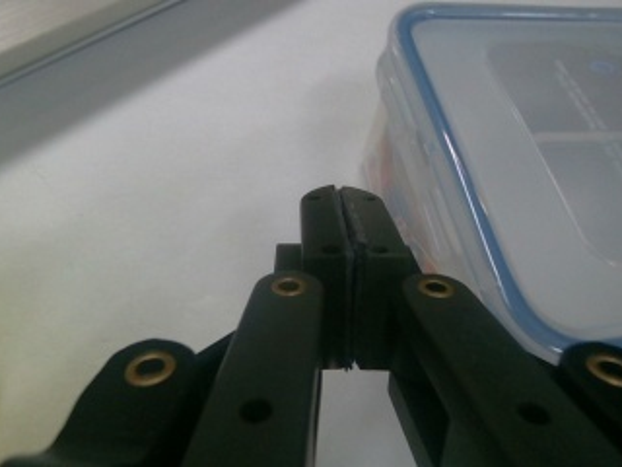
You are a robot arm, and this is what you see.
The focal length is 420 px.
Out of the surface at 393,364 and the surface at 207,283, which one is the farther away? The surface at 207,283
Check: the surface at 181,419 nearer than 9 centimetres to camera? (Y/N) Y
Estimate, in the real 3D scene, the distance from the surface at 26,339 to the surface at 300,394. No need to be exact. 12 centimetres
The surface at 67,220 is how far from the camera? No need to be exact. 16 centimetres
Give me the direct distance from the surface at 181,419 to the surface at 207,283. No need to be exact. 10 centimetres
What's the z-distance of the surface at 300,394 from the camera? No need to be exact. 6 centimetres
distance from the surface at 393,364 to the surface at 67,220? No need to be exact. 14 centimetres
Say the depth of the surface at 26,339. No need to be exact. 14 centimetres
